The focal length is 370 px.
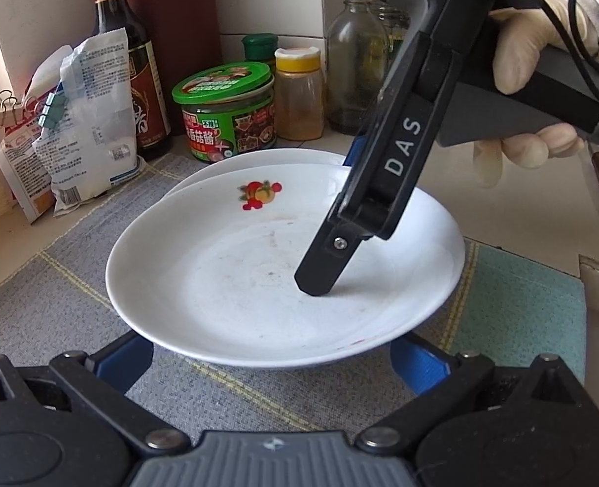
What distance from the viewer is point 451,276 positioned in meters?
0.132

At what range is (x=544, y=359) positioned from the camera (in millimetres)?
84

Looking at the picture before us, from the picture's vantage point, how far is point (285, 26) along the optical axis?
0.379 meters

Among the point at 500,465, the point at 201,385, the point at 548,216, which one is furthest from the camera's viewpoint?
the point at 548,216

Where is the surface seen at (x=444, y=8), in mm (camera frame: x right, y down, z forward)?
(59, -91, 114)

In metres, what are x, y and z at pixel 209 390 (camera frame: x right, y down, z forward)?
(-0.049, 0.082, 0.187)

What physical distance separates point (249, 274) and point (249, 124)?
0.688 ft

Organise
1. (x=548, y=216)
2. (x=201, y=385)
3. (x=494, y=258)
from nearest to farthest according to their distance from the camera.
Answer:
1. (x=201, y=385)
2. (x=494, y=258)
3. (x=548, y=216)

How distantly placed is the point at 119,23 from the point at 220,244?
0.894 feet

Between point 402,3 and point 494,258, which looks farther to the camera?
point 494,258

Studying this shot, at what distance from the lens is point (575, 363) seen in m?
0.182

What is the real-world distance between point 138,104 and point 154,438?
359mm

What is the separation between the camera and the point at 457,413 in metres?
0.072

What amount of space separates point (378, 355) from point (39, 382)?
0.572ft

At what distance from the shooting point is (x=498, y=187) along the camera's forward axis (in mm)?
326

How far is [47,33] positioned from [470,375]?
0.481m

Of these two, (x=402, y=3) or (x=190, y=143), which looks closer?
(x=402, y=3)

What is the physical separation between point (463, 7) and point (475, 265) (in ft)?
0.611

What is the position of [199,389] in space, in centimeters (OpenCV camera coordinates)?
(-5.4, 8.1, 18.7)

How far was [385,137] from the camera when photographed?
11.5 cm

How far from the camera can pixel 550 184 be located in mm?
334

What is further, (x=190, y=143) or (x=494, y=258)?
(x=190, y=143)

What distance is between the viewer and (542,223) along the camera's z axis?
28.6 cm
